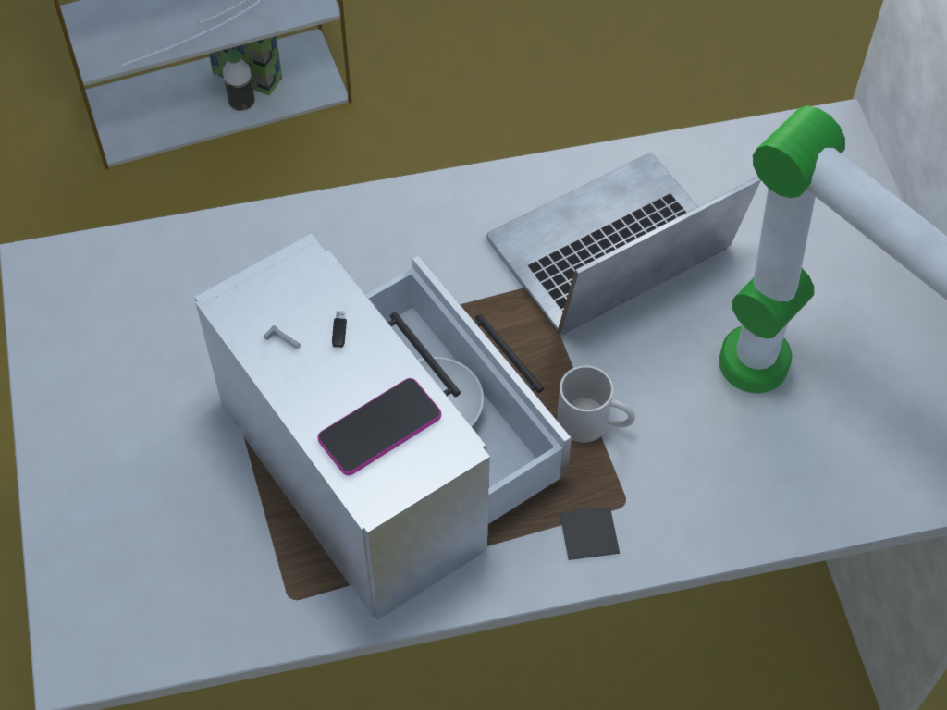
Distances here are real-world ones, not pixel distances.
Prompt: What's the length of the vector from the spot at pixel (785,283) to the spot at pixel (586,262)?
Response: around 1.3 ft

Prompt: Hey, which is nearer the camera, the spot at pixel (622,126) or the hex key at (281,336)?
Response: the hex key at (281,336)

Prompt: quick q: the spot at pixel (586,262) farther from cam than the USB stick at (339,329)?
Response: yes

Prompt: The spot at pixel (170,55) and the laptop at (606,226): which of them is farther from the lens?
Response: the spot at pixel (170,55)

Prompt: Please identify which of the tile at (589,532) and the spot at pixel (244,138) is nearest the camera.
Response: the tile at (589,532)

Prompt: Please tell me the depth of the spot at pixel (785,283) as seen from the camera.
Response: around 6.9 ft

